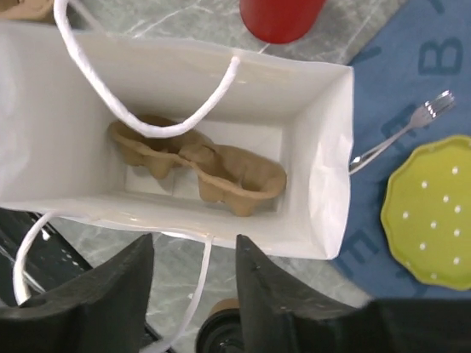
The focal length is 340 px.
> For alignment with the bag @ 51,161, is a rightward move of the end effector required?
no
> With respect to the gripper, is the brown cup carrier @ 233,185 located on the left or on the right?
right
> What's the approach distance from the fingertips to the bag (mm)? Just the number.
118
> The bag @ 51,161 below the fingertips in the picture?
no
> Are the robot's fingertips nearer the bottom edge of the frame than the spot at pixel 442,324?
no
